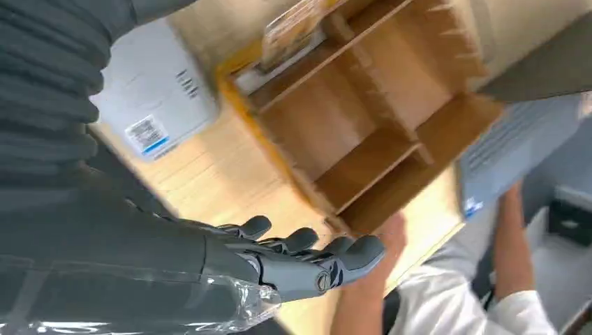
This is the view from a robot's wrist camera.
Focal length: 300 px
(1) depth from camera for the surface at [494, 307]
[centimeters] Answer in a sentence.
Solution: The estimated depth of the surface at [494, 307] from the camera is 89.9 cm.
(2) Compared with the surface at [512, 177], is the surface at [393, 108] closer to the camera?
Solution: yes
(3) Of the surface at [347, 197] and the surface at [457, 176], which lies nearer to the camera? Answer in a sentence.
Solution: Between the surface at [457, 176] and the surface at [347, 197], the nearer to the camera turns out to be the surface at [347, 197].
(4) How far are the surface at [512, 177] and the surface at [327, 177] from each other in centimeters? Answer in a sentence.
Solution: Measured in 3D, the distance from the surface at [512, 177] to the surface at [327, 177] is 50.4 cm.
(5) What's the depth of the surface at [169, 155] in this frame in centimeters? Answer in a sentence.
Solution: Relative to the camera, the surface at [169, 155] sits at a depth of 30.0 cm.
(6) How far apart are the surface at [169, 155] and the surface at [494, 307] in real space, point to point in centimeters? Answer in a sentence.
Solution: The estimated distance from the surface at [494, 307] to the surface at [169, 155] is 103.2 cm.
